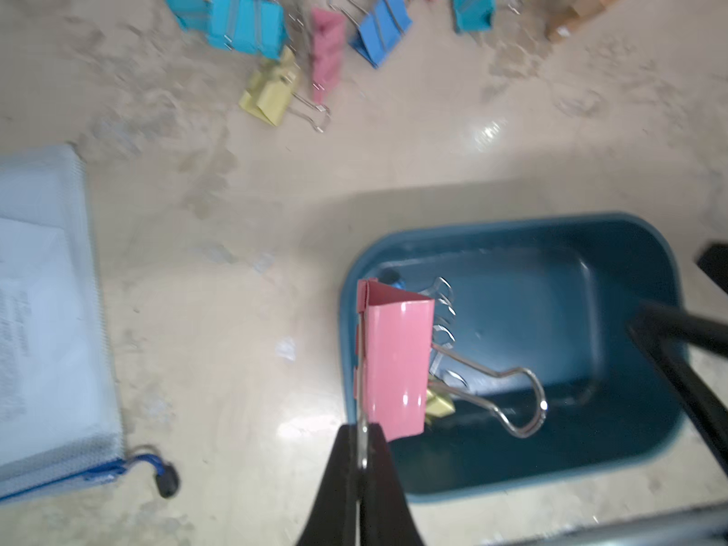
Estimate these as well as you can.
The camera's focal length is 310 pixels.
Q1. What's the z-distance of the spot at (609, 244) from the camera? Measure in inches. Reply in plain English.
A1. The depth is 9.4 in.

Q2. What distance is there between the spot at (451, 526) and the spot at (427, 490)? Measure in inches. Reply in plain English.
A2. Just about 3.4 in.

Q3. What's the z-distance of the spot at (338, 167) from the camera? Measure in inches. Reply in plain English.
A3. It's about 10.0 in away.

Q4. Give me the difference in range between the spot at (609, 416) and the spot at (427, 490), the first being farther. Measure in inches. Reply in plain English.
A4. Something like 2.0 in.

Q5. Compute the norm of the vector from the spot at (49, 188) to the spot at (609, 416). Measure in inches. Reply in plain English.
A5. 18.9 in or so.

